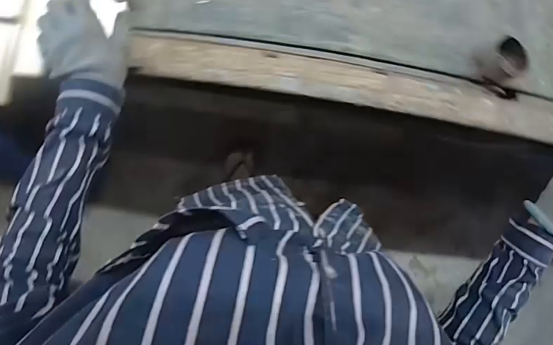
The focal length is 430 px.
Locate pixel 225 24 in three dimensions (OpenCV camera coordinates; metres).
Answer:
(-0.063, -0.192, 0.530)

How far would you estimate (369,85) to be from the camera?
545 millimetres

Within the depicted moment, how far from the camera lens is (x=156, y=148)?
1.335 metres

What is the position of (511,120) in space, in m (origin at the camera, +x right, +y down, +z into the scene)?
(0.350, -0.072, 0.562)

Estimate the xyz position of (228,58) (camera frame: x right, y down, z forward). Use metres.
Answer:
(-0.060, -0.145, 0.534)

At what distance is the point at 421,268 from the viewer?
4.478ft

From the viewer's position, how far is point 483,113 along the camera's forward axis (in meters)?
0.556

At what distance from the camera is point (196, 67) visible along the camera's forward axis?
1.762 ft

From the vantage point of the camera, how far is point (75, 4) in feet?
1.283

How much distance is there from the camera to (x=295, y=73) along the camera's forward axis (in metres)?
0.538

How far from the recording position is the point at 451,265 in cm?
136.6

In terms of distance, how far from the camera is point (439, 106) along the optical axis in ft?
1.813
